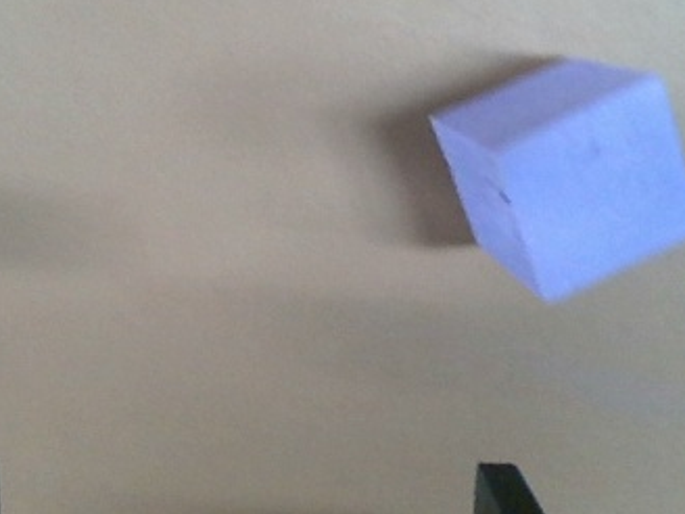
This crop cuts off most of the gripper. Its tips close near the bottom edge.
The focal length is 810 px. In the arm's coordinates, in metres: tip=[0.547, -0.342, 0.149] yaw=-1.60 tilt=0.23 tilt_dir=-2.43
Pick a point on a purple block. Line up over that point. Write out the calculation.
Purple block: pixel (567, 166)
Going straight down, the gripper lands at: (199, 260)
Error right in the picture ~ 0.118 m
Error up in the picture ~ 0.043 m
Picture right, in the arm's axes = (cos(yaw), sin(yaw)) = (cos(-1.60), sin(-1.60)) = (-0.029, -1.000)
Picture up, in the arm's axes = (-sin(yaw), cos(yaw)) = (1.000, -0.029)
Move = error right * picture right + error up * picture up = 0.118 * (-0.029, -1.000) + 0.043 * (1.000, -0.029) = (0.040, -0.119) m
Target = tip + move = (0.547, -0.342) + (0.040, -0.119) = (0.587, -0.461) m
Length of the move = sqrt(0.040**2 + (-0.119)**2) = 0.126 m
Already lined up (within 0.02 m)? 0.126 >= 0.02, so no
